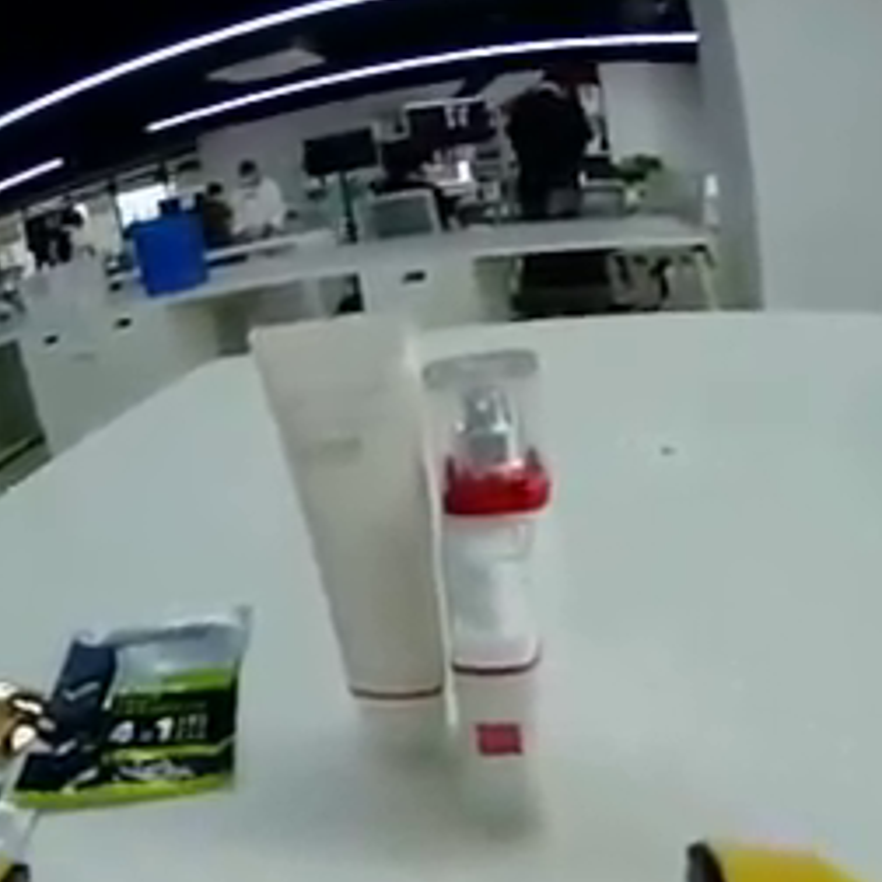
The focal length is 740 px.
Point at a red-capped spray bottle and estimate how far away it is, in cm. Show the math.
Pixel: (477, 393)
Edge pixels: (442, 589), (536, 581)
Apparent size = √((536 − 442)² + (589 − 581)²) = 94 px
True size ≈ 3.0 cm
Depth = focal length × true size / apparent size = 740 × 3.0 / 94 = 23.6 cm
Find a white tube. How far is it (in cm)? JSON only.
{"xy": [337, 376], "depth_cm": 25.0}
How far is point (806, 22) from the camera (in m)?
1.697
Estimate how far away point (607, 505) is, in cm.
48.9
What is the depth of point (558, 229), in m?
2.812
